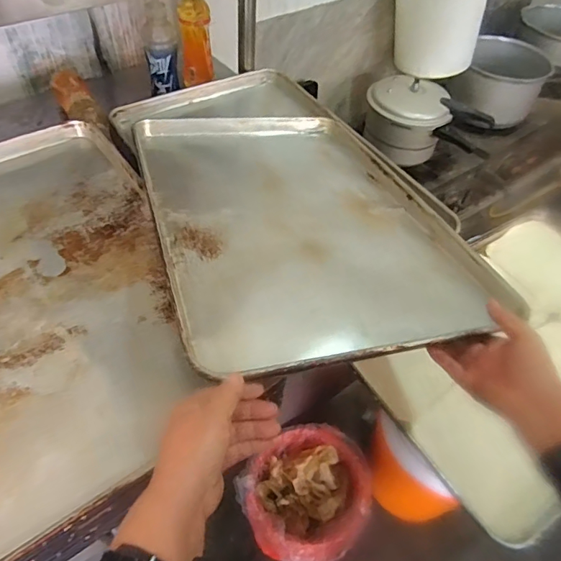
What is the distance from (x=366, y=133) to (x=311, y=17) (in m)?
0.414

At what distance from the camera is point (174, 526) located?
12.41 inches

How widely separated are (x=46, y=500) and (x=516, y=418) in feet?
1.506

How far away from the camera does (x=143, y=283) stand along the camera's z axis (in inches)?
24.80

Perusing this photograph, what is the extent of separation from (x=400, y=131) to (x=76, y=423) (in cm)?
136.5

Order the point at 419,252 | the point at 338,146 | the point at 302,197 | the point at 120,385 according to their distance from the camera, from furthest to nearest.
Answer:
1. the point at 338,146
2. the point at 302,197
3. the point at 419,252
4. the point at 120,385

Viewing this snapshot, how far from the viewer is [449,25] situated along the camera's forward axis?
1.470m

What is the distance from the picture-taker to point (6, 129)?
3.181ft

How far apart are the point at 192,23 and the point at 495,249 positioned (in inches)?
31.24

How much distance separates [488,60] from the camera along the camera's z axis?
178.8 cm

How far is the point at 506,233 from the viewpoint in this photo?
94.7 cm

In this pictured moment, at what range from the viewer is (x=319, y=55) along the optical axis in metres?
1.532

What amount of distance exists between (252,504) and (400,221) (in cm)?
71.4

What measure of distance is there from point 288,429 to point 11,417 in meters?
0.772

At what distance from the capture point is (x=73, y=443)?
0.496 metres

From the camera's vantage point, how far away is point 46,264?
0.639 metres

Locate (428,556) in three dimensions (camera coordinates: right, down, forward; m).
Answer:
(0.385, 0.718, 1.213)

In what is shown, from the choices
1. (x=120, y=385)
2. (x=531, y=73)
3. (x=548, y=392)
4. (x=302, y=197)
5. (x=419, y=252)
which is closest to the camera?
(x=548, y=392)

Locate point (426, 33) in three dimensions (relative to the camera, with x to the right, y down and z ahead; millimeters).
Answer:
(465, -786, 1482)

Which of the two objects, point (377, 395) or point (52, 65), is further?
point (52, 65)

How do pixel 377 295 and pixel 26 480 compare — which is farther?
pixel 377 295

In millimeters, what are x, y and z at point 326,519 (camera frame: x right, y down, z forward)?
(107, 562, 1095)

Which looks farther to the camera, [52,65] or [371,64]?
[371,64]
